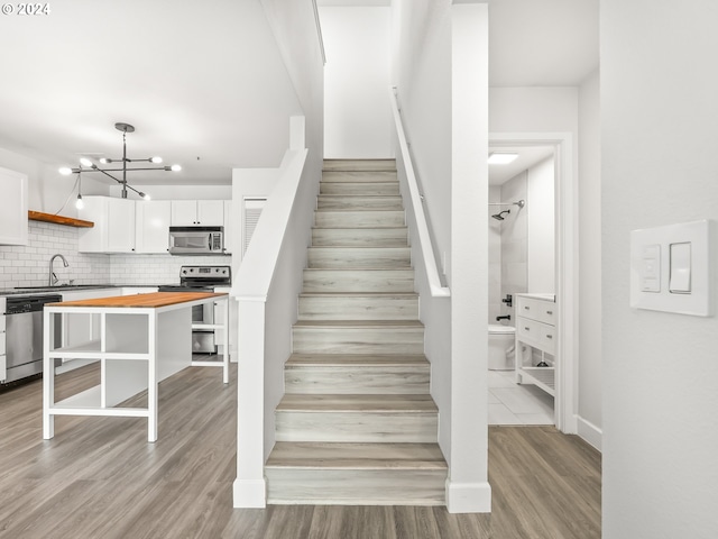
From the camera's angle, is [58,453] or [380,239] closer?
[58,453]

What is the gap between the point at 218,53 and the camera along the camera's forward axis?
2.82 metres

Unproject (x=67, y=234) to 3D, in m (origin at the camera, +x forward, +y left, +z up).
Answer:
(5.56, 4.12, 0.50)

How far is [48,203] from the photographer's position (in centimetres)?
525

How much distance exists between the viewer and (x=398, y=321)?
9.38 feet

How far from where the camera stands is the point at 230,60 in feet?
9.55

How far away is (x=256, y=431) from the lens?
1.90 metres

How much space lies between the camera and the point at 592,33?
2205 millimetres

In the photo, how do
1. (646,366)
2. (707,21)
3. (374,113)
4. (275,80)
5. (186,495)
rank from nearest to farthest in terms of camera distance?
(707,21) → (646,366) → (186,495) → (275,80) → (374,113)

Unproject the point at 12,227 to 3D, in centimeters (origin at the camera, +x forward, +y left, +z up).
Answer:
(432, 381, 46)

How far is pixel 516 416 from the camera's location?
124 inches

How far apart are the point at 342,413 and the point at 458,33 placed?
2.01 m

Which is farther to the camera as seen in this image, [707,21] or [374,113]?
[374,113]

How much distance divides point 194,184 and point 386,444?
5595 mm

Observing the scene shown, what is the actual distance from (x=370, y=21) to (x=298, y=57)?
3.42 metres

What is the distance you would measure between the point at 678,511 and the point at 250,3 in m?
2.81

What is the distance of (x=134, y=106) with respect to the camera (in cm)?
356

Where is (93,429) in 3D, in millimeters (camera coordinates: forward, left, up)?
(2867, 1936, -1167)

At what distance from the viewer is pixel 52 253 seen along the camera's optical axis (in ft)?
17.4

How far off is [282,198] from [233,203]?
270 centimetres

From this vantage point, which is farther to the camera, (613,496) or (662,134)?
(613,496)

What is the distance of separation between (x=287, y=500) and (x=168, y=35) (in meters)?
2.88

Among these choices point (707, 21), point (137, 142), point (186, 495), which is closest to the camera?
point (707, 21)
